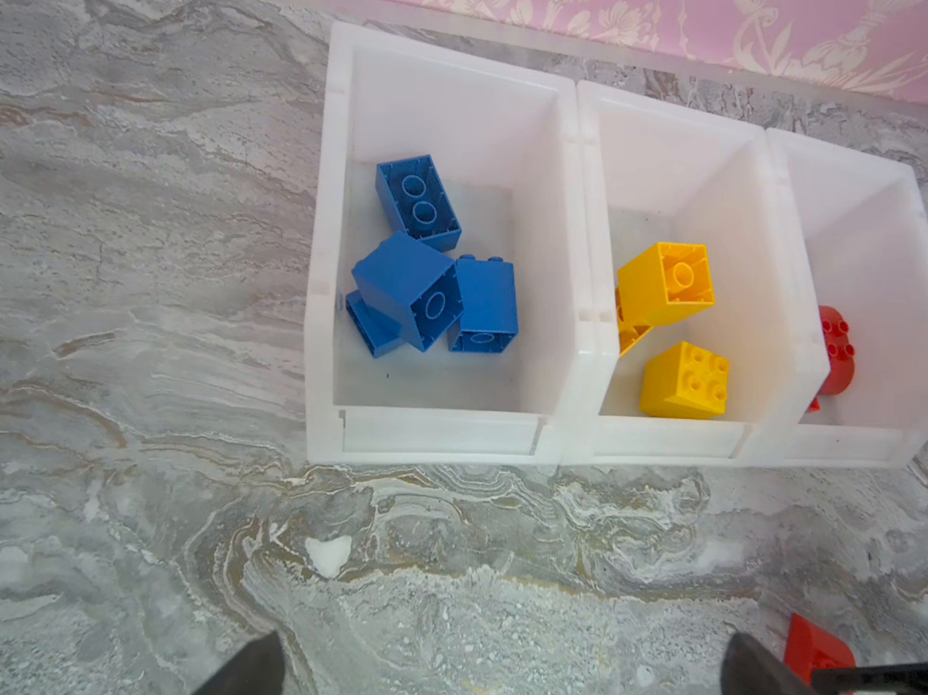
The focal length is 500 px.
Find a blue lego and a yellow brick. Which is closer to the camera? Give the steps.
Blue lego: at (407, 283), depth ≈ 22.2 cm
Yellow brick: at (686, 377), depth ≈ 27.1 cm
Comparison: 22.2 < 27.1
Closer to the camera: blue lego
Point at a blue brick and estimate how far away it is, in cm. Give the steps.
Pixel: (378, 331)
Edge pixels: (357, 291), (391, 350)
Size in pixels = √((391 - 357)² + (350 - 291)²) = 68 px
Physical size ≈ 3.3 cm
Depth = focal length · physical size / size in pixels = 500 · 3.3 / 68 = 24.3 cm
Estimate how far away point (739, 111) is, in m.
0.413
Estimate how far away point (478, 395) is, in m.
0.277
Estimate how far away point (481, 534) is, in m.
0.262
